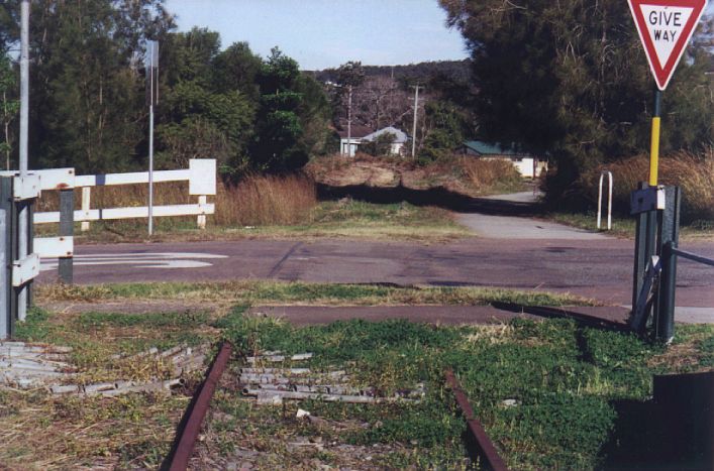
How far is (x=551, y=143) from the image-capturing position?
90.8 ft

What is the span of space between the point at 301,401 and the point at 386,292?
4.50m

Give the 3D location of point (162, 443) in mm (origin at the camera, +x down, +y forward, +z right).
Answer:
(1224, 5406, -1147)

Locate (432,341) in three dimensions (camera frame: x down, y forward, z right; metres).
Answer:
(0.94, 8.11, 0.67)

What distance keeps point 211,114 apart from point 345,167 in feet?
26.8

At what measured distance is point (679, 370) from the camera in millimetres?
7117

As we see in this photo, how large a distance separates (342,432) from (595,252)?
10864 millimetres

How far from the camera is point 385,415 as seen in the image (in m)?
6.11

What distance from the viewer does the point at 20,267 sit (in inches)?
314

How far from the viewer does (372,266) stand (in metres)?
13.5

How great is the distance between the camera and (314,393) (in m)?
6.46

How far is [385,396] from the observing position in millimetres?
6426

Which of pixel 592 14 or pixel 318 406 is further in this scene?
pixel 592 14

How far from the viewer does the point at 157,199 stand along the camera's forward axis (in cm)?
2241

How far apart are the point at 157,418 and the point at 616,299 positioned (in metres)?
6.58

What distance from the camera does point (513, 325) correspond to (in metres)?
8.80

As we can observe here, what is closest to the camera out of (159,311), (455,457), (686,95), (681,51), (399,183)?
(455,457)

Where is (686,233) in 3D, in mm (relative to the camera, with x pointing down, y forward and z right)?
(-42, 18938, 6787)

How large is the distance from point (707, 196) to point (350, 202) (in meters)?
10.2

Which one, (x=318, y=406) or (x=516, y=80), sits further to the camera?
(x=516, y=80)

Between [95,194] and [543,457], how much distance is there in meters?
19.1

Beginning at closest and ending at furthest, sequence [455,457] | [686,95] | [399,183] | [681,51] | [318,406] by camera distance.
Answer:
[455,457], [318,406], [681,51], [686,95], [399,183]

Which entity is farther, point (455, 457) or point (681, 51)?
point (681, 51)
